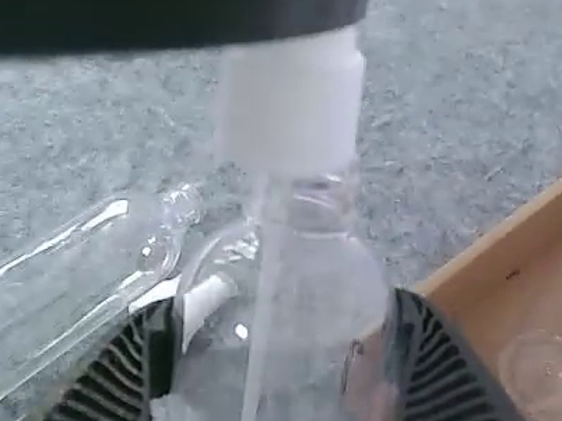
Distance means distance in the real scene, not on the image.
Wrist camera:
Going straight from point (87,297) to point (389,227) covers 14.8 cm.
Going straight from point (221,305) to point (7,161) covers 23.4 cm.
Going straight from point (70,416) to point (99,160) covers 24.3 cm.
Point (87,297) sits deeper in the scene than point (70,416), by 18.8 cm.
